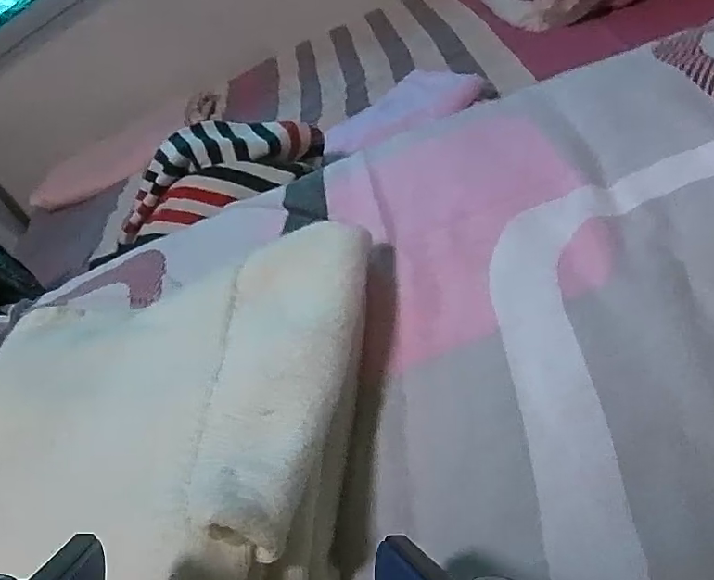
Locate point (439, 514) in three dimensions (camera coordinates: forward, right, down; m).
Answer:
(0.190, 0.025, 0.064)

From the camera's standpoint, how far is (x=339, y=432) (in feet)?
0.711

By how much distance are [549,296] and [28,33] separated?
1.912 m

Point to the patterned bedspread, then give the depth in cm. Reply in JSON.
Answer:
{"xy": [707, 346], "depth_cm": 19.4}

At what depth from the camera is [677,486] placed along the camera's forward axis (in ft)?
0.538

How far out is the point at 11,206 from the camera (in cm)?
190.2

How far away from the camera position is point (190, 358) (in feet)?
0.809

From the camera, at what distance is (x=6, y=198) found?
1.897 meters

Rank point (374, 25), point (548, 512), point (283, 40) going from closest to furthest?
point (548, 512) → point (374, 25) → point (283, 40)

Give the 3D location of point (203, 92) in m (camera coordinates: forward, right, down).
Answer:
(1.772, -0.396, -0.541)

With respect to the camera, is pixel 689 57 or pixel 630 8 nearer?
pixel 689 57

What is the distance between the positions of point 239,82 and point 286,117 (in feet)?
1.518

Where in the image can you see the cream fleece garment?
[150,392]

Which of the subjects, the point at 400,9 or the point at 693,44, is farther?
the point at 400,9

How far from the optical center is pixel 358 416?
0.235m

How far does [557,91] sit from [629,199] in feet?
0.403

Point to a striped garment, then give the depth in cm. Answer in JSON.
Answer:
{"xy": [234, 170], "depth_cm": 84.5}

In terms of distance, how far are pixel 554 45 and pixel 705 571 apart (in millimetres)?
1069

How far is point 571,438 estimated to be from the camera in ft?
0.627

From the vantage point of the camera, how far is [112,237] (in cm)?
132.0
